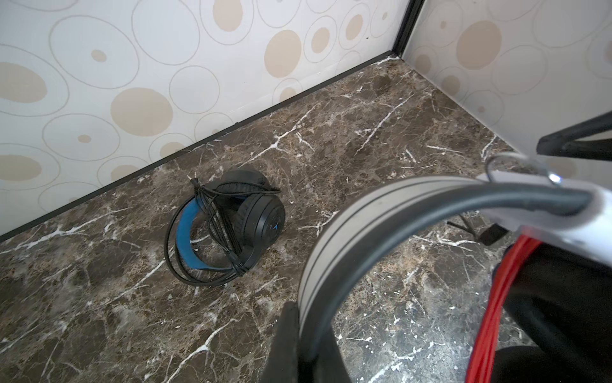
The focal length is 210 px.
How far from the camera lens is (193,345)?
0.352 m

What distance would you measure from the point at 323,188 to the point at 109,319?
0.445 m

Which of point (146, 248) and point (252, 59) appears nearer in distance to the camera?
point (146, 248)

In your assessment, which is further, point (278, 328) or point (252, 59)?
point (252, 59)

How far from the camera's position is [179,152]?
52.2 cm

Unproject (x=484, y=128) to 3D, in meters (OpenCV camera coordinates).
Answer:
(0.472, -0.153, 0.558)

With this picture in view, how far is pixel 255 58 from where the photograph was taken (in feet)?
1.609

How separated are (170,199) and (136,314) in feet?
0.669

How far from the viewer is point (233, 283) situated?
0.393 m

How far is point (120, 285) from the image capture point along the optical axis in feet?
1.273

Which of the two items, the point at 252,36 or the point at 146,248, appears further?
the point at 252,36

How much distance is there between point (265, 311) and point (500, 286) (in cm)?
34.3

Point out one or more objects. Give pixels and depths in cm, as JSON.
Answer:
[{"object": "back wall", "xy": [133, 82], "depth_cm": 39.1}]

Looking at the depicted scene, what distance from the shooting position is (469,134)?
21.62 inches

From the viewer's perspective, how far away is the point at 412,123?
0.562m

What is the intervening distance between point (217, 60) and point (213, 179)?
9.23 inches

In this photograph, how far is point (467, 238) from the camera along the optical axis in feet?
1.423

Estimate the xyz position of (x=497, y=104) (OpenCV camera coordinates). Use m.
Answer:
(0.527, -0.219, 0.580)
